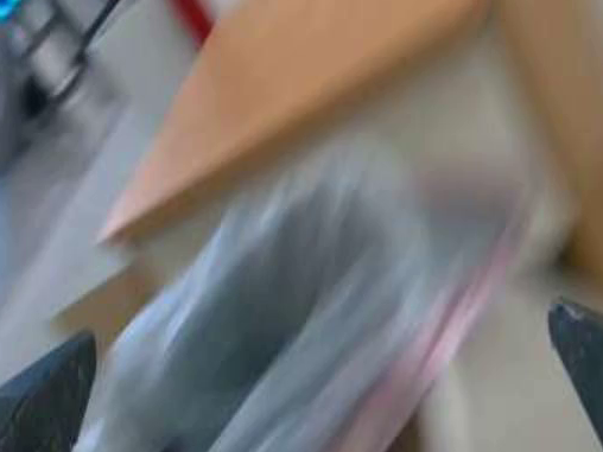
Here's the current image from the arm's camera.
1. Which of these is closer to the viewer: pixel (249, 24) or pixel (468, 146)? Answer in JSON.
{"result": "pixel (468, 146)"}
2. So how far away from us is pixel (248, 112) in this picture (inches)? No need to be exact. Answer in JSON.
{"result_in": 19}
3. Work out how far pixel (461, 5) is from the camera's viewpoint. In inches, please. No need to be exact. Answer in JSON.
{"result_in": 14}
